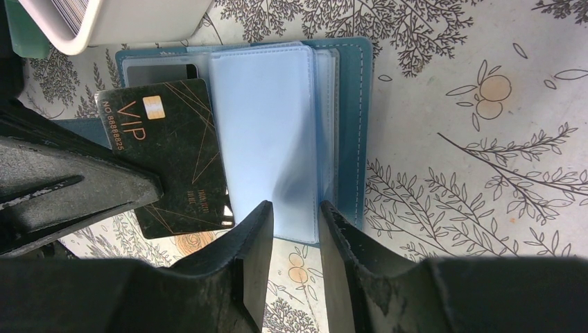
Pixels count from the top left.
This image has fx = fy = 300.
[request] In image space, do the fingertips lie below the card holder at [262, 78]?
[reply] Yes
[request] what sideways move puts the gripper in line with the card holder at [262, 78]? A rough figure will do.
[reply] Left 15mm
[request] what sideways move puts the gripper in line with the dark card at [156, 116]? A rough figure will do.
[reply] Left 70mm
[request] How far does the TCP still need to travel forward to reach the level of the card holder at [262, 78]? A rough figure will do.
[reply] 37mm
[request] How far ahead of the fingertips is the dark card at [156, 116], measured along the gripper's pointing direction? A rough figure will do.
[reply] 35mm
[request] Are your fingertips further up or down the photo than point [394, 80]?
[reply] Down
